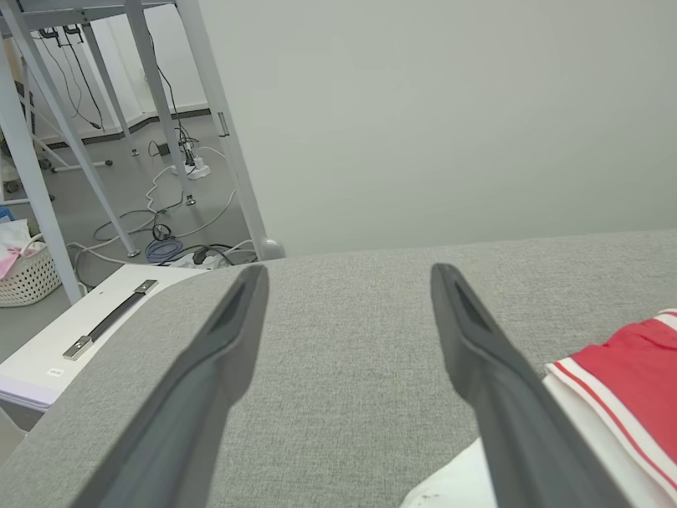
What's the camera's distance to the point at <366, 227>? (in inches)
That's 25.0 inches.

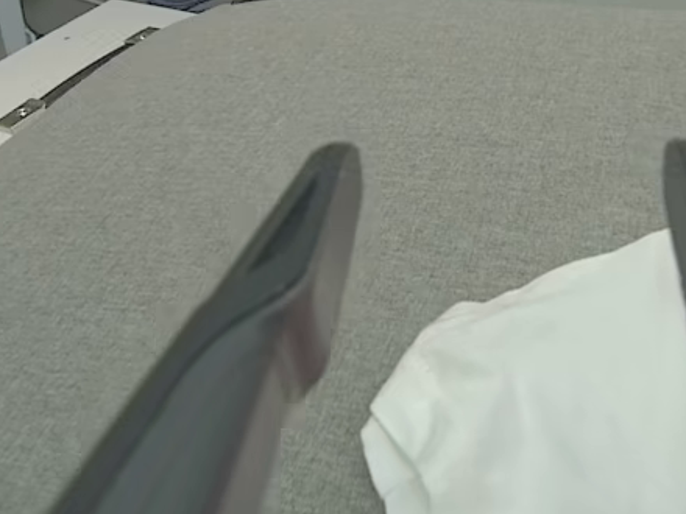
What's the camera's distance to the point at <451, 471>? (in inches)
That's 8.0 inches.

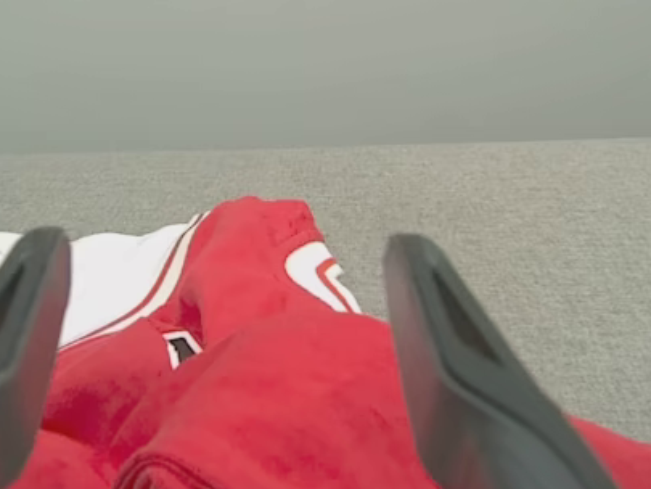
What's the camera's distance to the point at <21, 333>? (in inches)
That's 3.3 inches.

